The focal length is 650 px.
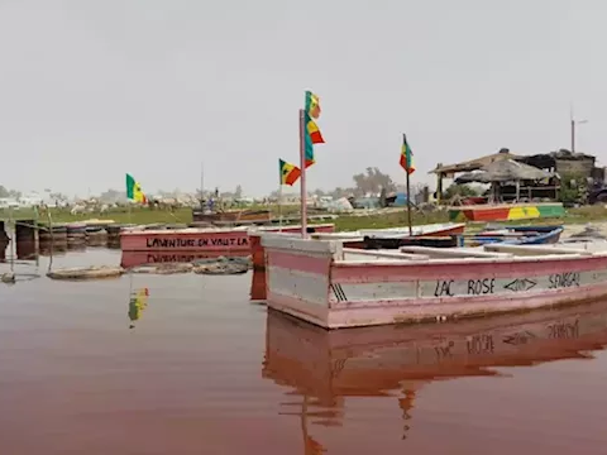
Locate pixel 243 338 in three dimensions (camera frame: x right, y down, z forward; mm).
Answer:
(-842, 1553, 9146)

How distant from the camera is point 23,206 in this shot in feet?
150

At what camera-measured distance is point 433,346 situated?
847 centimetres

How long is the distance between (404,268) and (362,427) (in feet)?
12.7

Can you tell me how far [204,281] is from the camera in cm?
1564

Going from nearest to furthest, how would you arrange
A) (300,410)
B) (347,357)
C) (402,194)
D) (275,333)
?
(300,410)
(347,357)
(275,333)
(402,194)

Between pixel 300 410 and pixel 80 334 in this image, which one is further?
pixel 80 334

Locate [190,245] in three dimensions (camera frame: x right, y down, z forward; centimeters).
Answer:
(-428, 70, 2470)

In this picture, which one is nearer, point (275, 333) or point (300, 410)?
point (300, 410)

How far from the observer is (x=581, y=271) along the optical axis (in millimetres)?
11214

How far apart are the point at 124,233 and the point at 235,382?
18.7 m

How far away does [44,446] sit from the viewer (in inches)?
205

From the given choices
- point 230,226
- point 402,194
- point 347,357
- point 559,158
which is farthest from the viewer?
point 402,194

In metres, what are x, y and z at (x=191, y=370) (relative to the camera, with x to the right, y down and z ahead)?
(-1.26, 1.61, 7.33)

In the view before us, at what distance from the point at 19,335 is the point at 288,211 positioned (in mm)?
38369

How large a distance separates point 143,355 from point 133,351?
0.29 m

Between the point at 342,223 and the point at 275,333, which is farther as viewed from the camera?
the point at 342,223

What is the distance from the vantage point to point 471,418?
5.78 m

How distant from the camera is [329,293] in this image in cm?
887

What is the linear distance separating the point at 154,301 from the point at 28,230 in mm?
24232

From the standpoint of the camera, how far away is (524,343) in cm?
873

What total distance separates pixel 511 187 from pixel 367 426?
32.0 meters

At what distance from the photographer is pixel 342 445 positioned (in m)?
5.17
